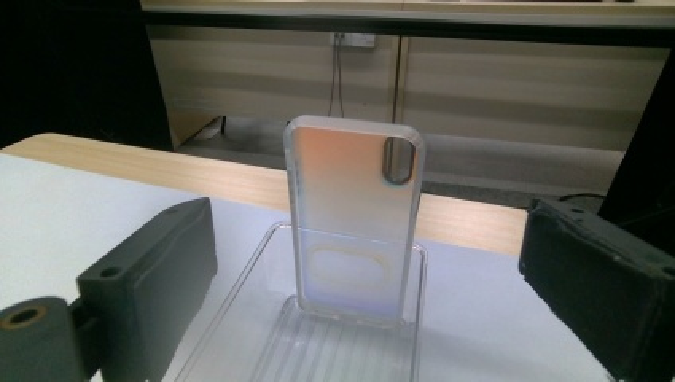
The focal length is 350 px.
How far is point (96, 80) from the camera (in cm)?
109.3
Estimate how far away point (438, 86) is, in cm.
131.7
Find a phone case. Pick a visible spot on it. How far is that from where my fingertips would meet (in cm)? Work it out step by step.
Where the fingertips would meet: pixel (364, 210), depth ≈ 11.2 cm
Phone case: pixel (355, 159), depth ≈ 18.3 cm
Ahead = object depth − fingertip depth = 18.3 − 11.2 = 7.1 cm
Right of the fingertips ≈ 0.1 cm
Down from the fingertips ≈ -2.3 cm
Distance = √(ahead² + right² + down²) = √(7.1² + 0.1² + (-2.3)²) = 7.5 cm
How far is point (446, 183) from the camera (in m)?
1.622
